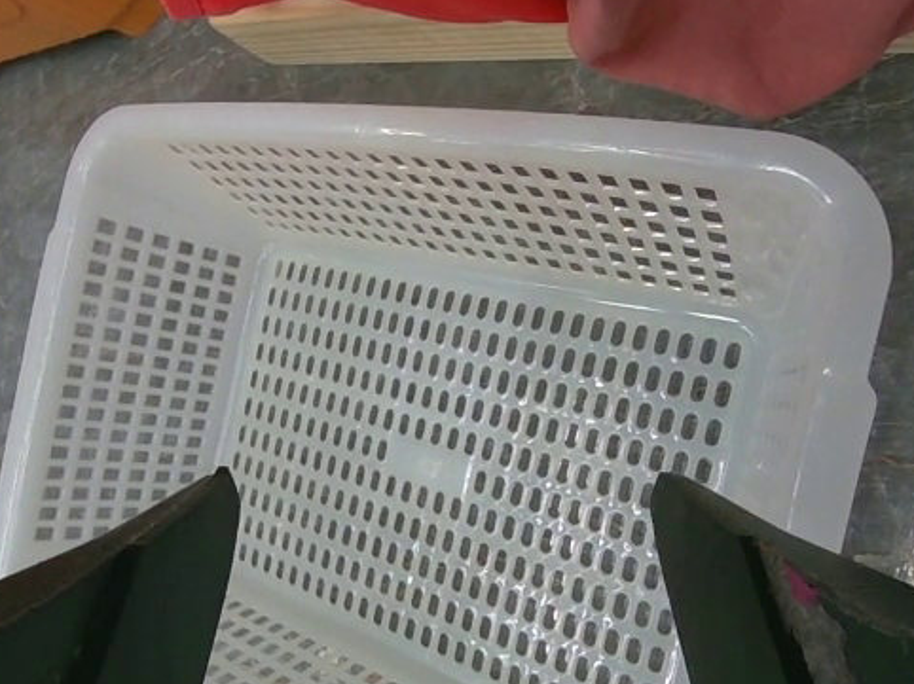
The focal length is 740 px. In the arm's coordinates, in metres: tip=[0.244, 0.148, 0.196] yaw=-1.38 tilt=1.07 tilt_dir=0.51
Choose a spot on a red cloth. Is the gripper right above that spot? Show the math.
Red cloth: at (746, 21)
Going straight down, the gripper lands at: (665, 482)
Error right in the image ≈ 0.050 m
Error up in the image ≈ 0.149 m
Image right, in the arm's axes = (cos(yaw), sin(yaw)) = (cos(-1.38), sin(-1.38)) = (0.190, -0.982)
Image up, in the arm's axes = (-sin(yaw), cos(yaw)) = (0.982, 0.190)
Move = error right * image right + error up * image up = 0.050 * (0.190, -0.982) + 0.149 * (0.982, 0.190) = (0.156, -0.021) m
New position = tip + move = (0.244, 0.148) + (0.156, -0.021) = (0.400, 0.127) m
Length of the move = sqrt(0.156^2 + (-0.021)^2) = 0.157 m
Lined up (within 0.02 m)? 0.157 >= 0.02, so no
